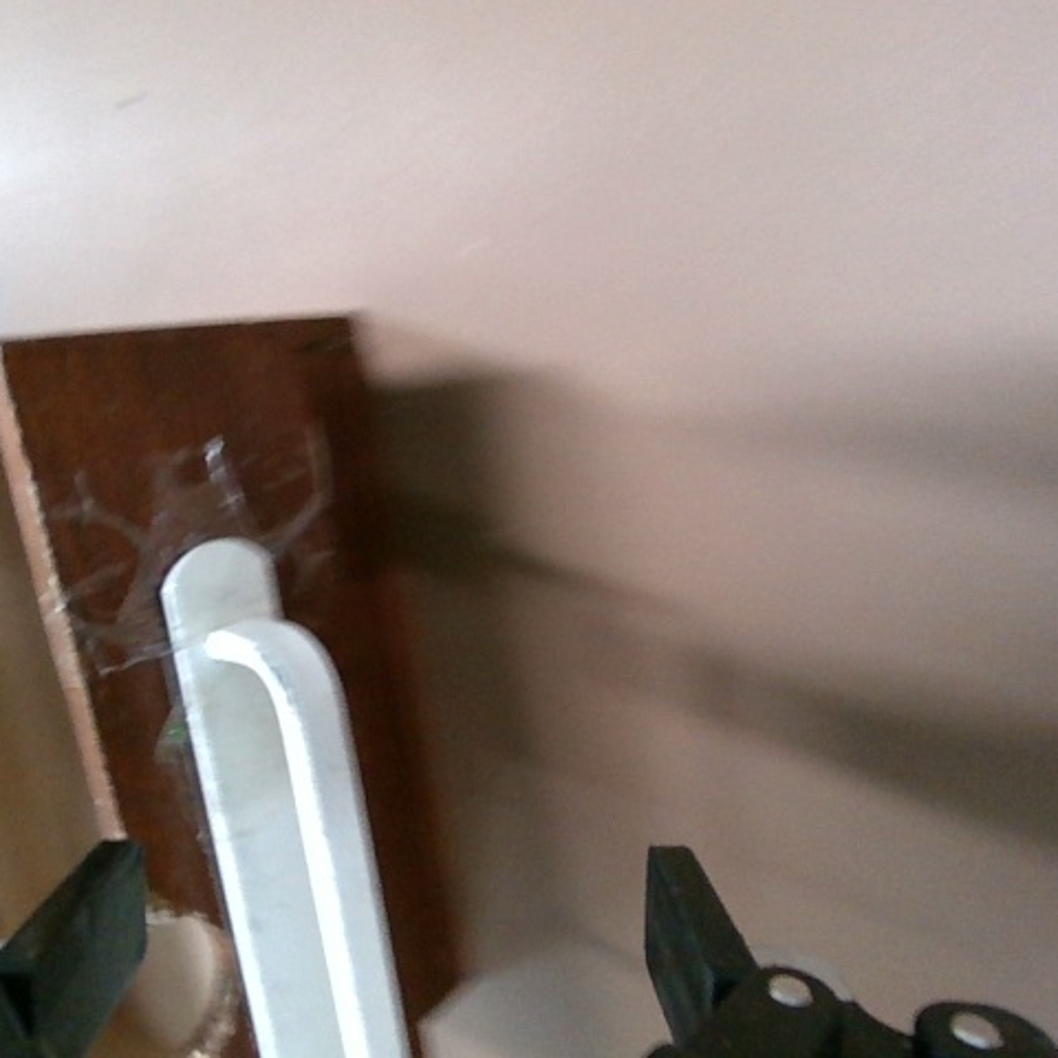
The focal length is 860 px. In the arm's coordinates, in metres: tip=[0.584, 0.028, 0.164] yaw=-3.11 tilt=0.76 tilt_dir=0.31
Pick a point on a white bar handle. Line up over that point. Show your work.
White bar handle: at (281, 838)
Going straight down, the gripper lands at: (777, 548)
Gap right in the image ≈ -0.102 m
Gap up in the image ≈ -0.090 m
Image right, in the arm's axes = (cos(yaw), sin(yaw)) = (cos(-3.11), sin(-3.11)) = (-1.000, -0.032)
Image up, in the arm's axes = (-sin(yaw), cos(yaw)) = (0.032, -1.000)
Move = gap right × image right + gap up × image up = -0.102 × (-1.000, -0.032) + (-0.090) × (0.032, -1.000) = (0.099, 0.093) m
Goal = tip + move = (0.584, 0.028) + (0.099, 0.093) = (0.683, 0.121) m
Length of the move = √(0.099² + 0.093²) = 0.136 m
Already lined up (within 0.02 m)? 0.136 ≥ 0.02, so no
